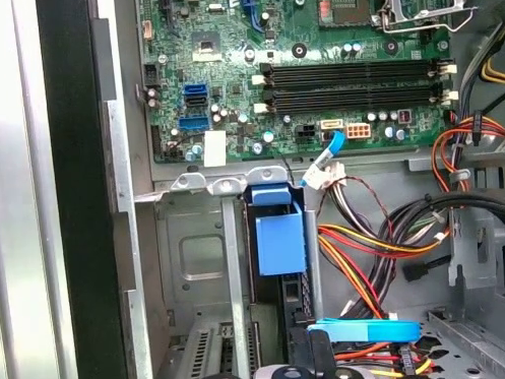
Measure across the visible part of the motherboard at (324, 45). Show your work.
Actual size: about 24.5 cm
Endpoints: (143, 56), (448, 39)
Size in the image = sqrt((448 - 143)^2 + (56 - 39)^2) = 305 px
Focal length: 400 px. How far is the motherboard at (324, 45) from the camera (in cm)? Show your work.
Depth = focal length * actual size / size in the image = 400 * 24.5 / 305 = 32.1 cm
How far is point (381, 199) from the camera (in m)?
0.342
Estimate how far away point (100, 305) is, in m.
0.157
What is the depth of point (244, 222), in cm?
18.3
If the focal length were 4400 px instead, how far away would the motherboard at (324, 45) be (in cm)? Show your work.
Depth = focal length * actual size / size in the image = 4400 * 24.5 / 305 = 353.4 cm
